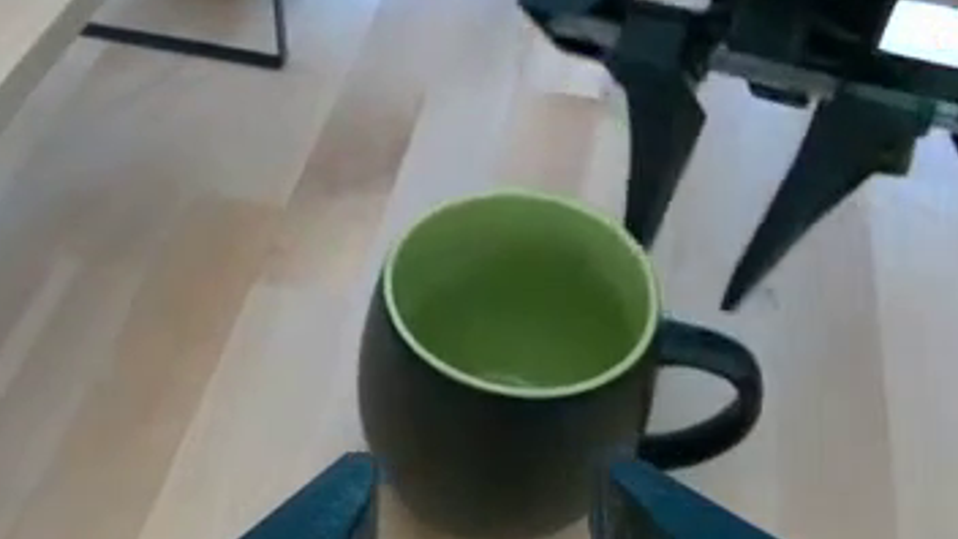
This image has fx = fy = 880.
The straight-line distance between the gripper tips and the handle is 19.8 centimeters.
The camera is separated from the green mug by 32.3 centimeters.
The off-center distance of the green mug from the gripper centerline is 3.4 centimeters to the right.
